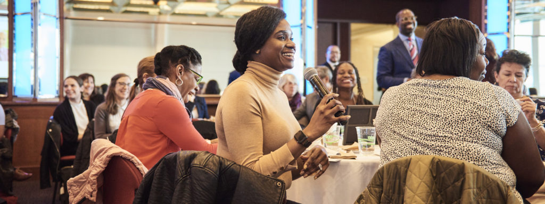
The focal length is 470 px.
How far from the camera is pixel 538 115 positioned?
2.70m

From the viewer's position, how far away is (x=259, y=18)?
1625mm

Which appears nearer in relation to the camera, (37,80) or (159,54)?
(159,54)

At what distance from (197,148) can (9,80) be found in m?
5.44

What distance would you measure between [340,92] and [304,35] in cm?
302

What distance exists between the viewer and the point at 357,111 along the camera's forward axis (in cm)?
307

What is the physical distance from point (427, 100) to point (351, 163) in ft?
2.68

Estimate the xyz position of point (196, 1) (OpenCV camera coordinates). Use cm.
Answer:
(-160, -212, 992)

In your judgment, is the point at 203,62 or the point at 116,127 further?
the point at 203,62

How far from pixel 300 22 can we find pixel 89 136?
4.07m

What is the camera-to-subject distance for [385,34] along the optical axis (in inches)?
406

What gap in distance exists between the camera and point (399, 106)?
1.62 metres

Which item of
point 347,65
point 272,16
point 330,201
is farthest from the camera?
point 347,65

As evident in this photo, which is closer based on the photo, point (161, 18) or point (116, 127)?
point (116, 127)

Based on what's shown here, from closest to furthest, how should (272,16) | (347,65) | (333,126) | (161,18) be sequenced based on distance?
(272,16)
(333,126)
(347,65)
(161,18)

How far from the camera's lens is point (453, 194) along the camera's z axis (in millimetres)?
1252

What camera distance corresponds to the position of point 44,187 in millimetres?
4492

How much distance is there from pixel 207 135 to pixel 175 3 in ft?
24.2

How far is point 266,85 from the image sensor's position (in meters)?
1.67

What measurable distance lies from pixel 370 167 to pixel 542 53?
795cm

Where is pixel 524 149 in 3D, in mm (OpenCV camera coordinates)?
(827, 155, 1547)

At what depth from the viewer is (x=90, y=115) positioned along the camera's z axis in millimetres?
5660

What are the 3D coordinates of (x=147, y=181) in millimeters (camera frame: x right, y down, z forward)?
(-349, 224, 1318)
